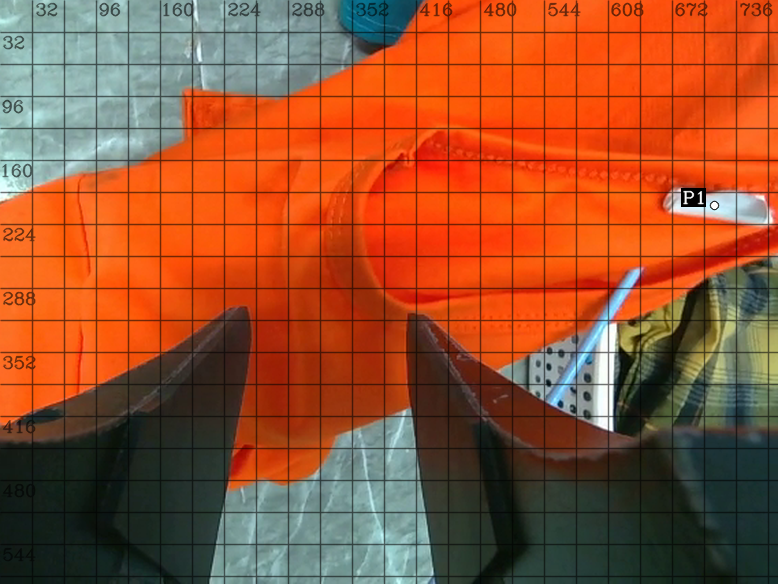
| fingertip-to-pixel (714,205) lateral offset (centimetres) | right: 10.8 |
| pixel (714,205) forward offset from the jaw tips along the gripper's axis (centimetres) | 2.6 |
